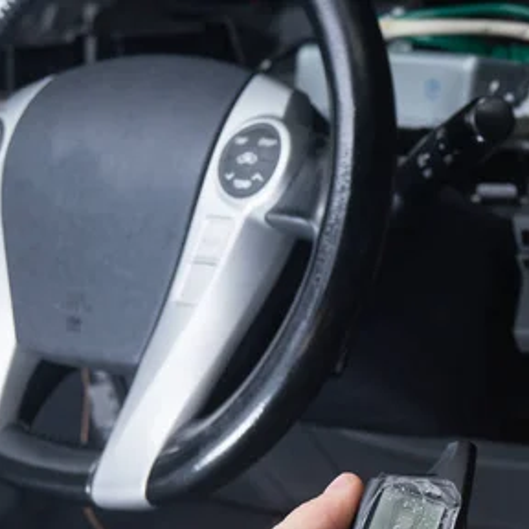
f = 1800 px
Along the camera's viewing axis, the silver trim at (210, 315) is 111.6 cm out.
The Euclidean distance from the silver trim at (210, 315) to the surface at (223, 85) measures 16.0 cm.
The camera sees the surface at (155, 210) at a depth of 115.3 cm.
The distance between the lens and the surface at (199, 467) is 107.7 cm.
